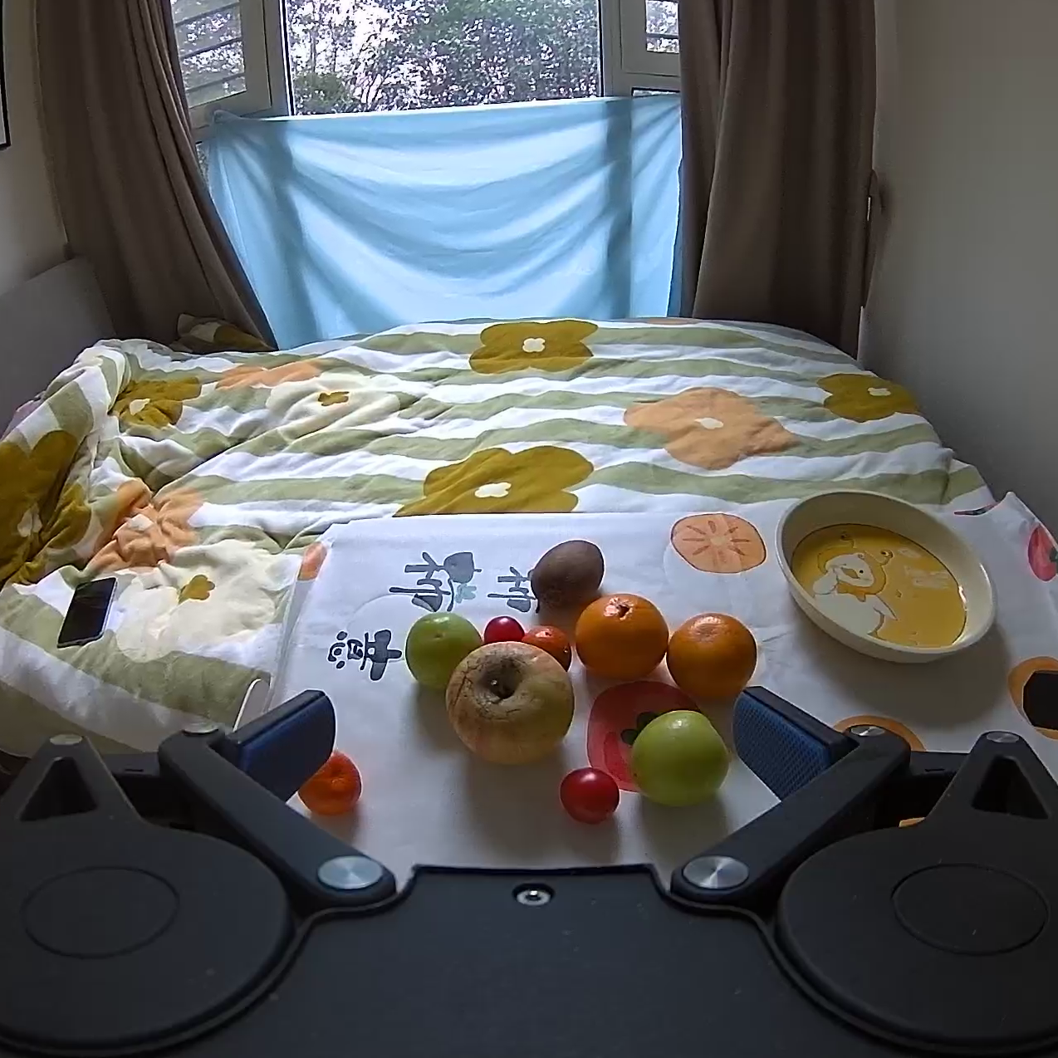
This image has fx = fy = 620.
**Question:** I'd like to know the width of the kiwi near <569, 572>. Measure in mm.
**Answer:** roughly 57 millimetres

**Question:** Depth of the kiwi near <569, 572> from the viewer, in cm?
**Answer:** roughly 44.7 centimetres

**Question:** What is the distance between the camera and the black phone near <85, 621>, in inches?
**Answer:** roughly 27.6 inches

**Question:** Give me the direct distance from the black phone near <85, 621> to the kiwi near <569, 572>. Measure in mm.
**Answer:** roughly 709 millimetres

